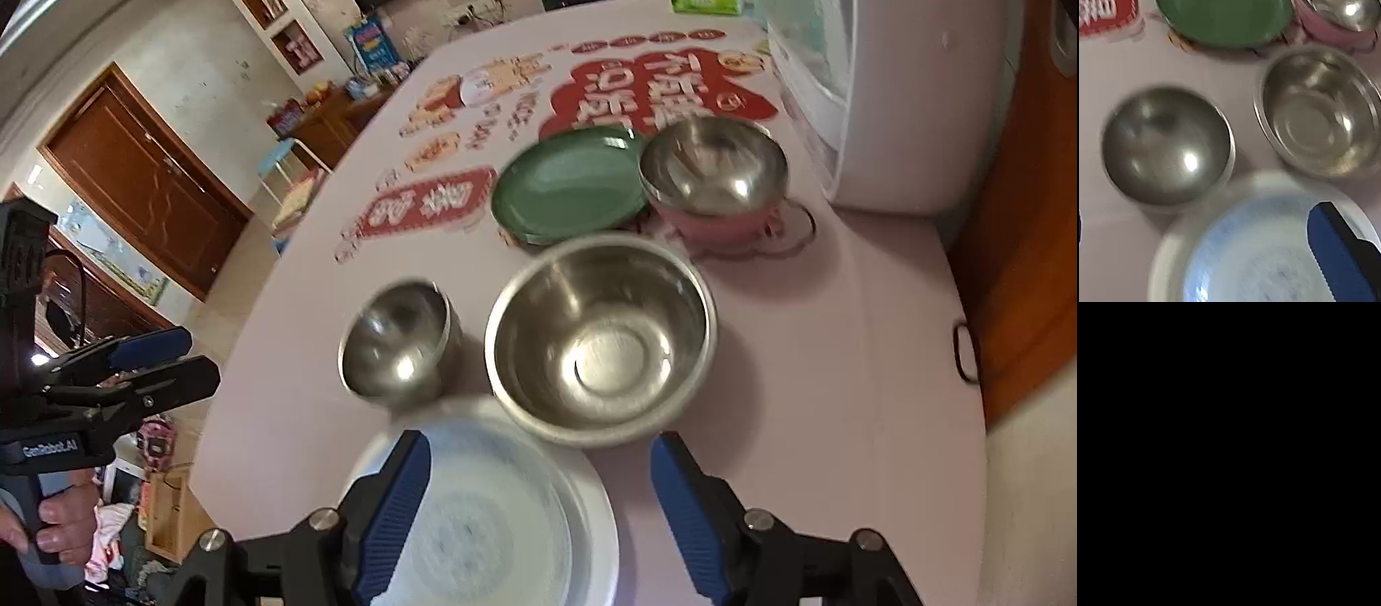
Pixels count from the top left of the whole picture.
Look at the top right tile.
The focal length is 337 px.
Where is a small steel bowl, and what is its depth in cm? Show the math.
Pixel: (1168, 149)
Endpoints: (1121, 192), (1210, 103)
Size in pixels = sqrt((1210 - 1121)**2 + (192 - 103)**2) = 126 px
True size ~ 10.7 cm
Distance from the camera = focal length * true size / size in pixels = 337 * 10.7 / 126 = 28.6 cm
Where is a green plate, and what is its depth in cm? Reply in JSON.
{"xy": [1223, 2], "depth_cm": 41.5}
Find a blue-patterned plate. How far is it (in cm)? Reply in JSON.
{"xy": [1264, 294], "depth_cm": 27.1}
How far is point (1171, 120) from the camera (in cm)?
29.9
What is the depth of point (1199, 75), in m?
0.370
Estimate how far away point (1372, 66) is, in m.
0.400
